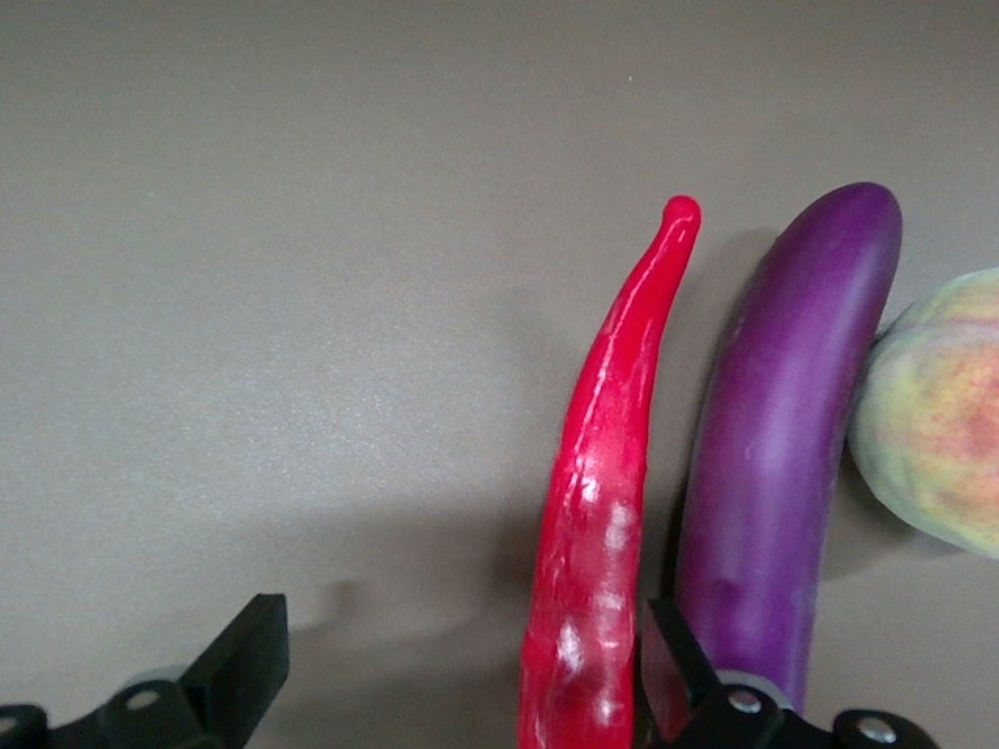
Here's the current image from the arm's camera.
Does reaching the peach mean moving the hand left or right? To reach the peach, the hand has to go right.
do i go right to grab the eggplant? yes
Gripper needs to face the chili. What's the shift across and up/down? The lateral and vertical move bringing the gripper in line with the chili is 4.1 cm to the right and 3.8 cm up.
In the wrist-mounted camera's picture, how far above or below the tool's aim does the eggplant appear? In tool coordinates, the vertical delta from the gripper's pointing axis to the eggplant is 4.7 cm up.
